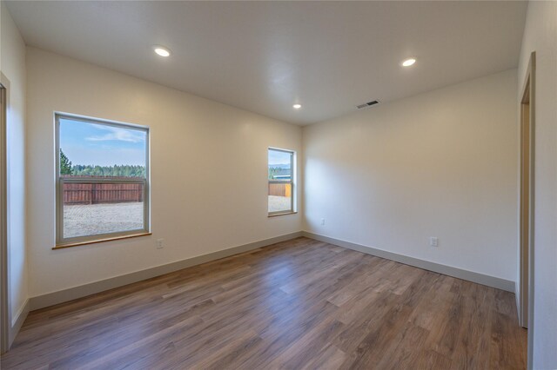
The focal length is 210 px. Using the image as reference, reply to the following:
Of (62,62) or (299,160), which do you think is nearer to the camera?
(62,62)

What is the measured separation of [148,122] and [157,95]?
403 mm

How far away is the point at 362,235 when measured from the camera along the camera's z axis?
12.7ft

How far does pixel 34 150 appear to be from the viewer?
210 centimetres

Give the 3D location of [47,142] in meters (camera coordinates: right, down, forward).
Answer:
(-2.38, -0.43, 2.17)

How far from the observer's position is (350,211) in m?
4.05

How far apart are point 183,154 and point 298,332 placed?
8.84 ft

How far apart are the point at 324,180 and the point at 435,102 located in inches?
87.8

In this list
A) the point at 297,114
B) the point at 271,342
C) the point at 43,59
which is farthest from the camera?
the point at 297,114

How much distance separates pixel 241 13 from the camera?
1.68 meters

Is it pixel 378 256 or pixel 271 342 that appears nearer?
pixel 271 342

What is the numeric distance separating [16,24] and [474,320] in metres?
4.87

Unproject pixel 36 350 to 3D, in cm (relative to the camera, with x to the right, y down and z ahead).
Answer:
(-186, 128, 162)

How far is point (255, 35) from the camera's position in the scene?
192 centimetres

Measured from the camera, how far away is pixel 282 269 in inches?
122

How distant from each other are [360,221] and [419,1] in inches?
123

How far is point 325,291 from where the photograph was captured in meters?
2.50

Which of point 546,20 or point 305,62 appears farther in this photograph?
point 305,62

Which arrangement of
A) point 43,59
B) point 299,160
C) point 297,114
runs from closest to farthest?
point 43,59 → point 297,114 → point 299,160

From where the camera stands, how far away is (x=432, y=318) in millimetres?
2014

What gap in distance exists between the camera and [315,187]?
4.68 metres

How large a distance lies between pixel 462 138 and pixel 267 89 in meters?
2.72

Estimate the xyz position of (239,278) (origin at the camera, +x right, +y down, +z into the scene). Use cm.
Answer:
(-52, 126, 283)
